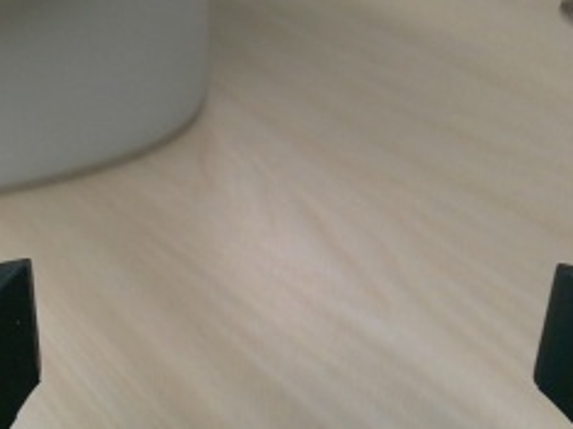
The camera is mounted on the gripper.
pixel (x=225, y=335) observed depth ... 19.0 cm.
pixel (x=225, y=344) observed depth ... 18.7 cm.
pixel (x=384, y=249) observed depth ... 22.1 cm.
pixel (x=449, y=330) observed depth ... 20.0 cm.
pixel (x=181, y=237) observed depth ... 21.6 cm.
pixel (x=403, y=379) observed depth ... 18.6 cm.
